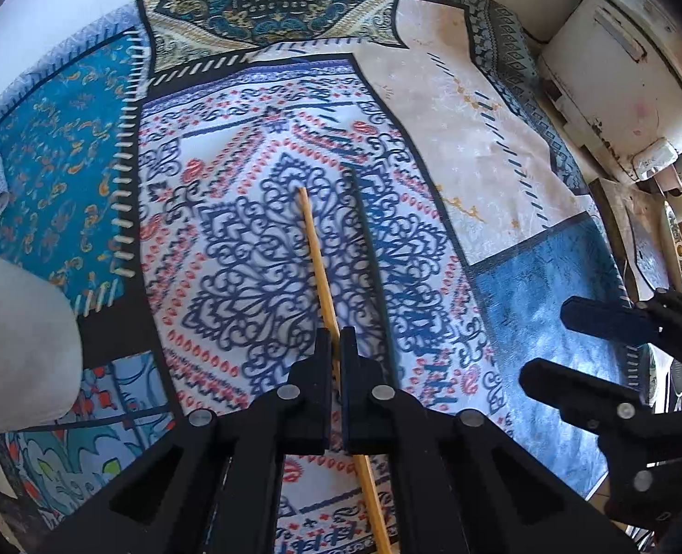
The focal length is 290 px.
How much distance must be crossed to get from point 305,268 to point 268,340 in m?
0.038

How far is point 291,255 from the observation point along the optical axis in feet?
0.451

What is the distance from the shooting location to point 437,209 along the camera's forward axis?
162 millimetres

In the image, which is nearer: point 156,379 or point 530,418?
point 156,379

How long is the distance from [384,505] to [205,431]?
11.6cm

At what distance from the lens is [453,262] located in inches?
6.13

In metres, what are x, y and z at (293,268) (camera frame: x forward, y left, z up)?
(0.136, 0.023, 0.004)

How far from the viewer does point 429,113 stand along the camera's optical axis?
18.1 cm

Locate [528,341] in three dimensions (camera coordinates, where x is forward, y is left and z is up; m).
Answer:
(0.155, -0.124, -0.044)

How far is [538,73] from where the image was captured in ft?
0.688

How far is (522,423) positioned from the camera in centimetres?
14.1

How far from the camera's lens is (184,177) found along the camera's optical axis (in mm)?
136

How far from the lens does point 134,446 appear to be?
0.097 meters

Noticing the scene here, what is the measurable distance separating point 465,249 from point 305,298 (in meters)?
0.099

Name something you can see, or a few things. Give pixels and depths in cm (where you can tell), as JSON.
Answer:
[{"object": "long wooden chopstick", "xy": [317, 254], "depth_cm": 13.9}, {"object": "patterned cloth", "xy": [497, 152], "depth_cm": 19.0}, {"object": "white utensil holder", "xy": [7, 337]}, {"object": "worn white appliance", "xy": [622, 87]}]

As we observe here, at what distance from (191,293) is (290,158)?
9.1 cm

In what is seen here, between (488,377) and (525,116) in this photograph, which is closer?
(488,377)
